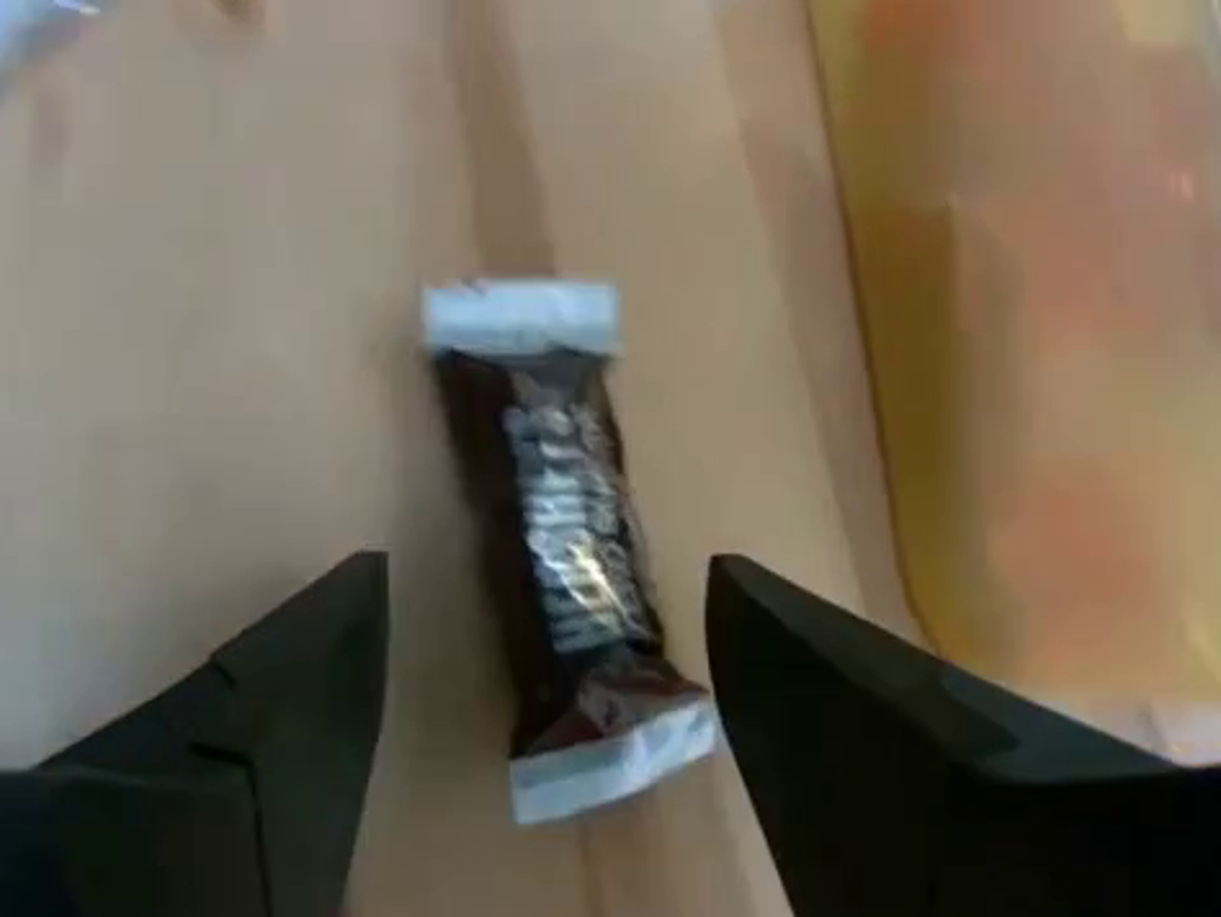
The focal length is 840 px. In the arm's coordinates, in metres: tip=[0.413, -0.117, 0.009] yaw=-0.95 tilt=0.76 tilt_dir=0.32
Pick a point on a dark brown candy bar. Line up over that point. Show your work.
Dark brown candy bar: pixel (567, 539)
Where the gripper would land: (561, 605)
Offset right in the image ≈ 0.001 m
Offset up in the image ≈ 0.009 m
Image right, in the arm's axes = (cos(yaw), sin(yaw)) = (cos(-0.95), sin(-0.95)) = (0.582, -0.813)
Image up, in the arm's axes = (-sin(yaw), cos(yaw)) = (0.813, 0.582)
Move = offset right * image right + offset up * image up = 0.001 * (0.582, -0.813) + 0.009 * (0.813, 0.582) = (0.008, 0.004) m
Goal = tip + move = (0.413, -0.117) + (0.008, 0.004) = (0.421, -0.113) m
Distance to move = sqrt(0.008^2 + 0.004^2) = 0.009 m
Lined up to begin with (within 0.02 m)? 0.009 < 0.02, so yes
